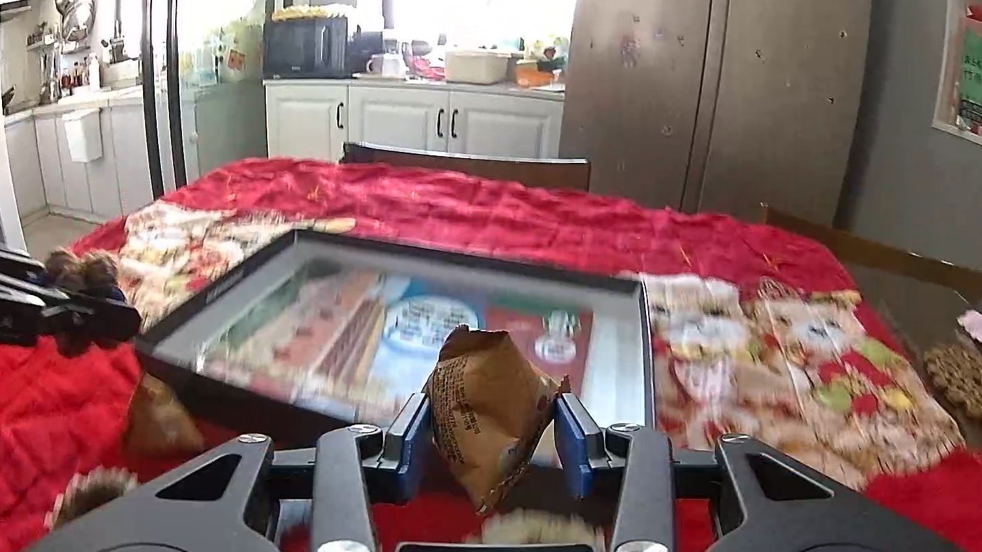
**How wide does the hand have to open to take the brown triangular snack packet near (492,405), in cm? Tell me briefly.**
3 centimetres wide.

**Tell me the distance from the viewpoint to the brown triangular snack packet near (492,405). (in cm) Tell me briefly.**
Approximately 12 centimetres.

